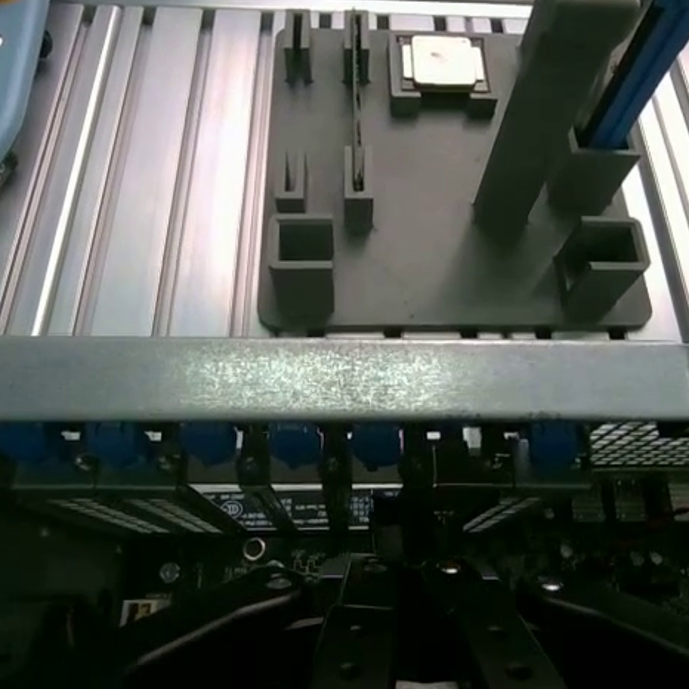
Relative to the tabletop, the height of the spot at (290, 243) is 0.034 meters.
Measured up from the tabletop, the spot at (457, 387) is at 0.172 meters.
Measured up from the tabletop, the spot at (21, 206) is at 0.000 meters.
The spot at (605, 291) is 0.025 meters above the tabletop.
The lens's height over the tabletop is 0.275 meters.
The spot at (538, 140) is 0.074 meters above the tabletop.
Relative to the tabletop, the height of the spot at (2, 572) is 0.110 meters.
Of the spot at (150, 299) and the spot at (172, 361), the spot at (150, 299) is lower.
